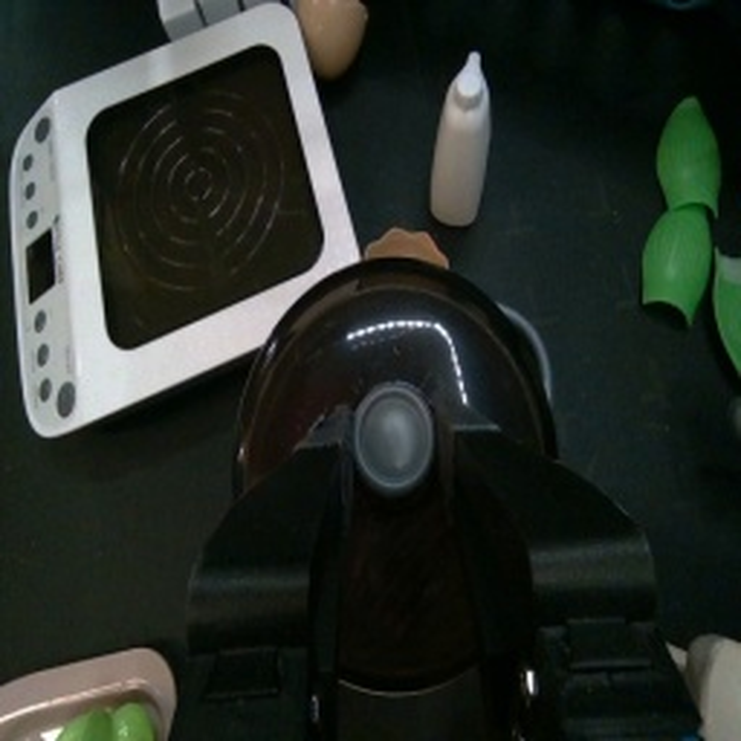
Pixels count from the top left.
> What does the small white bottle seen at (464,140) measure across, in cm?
about 2.3 centimeters
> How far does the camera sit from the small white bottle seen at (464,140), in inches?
about 8.1 inches
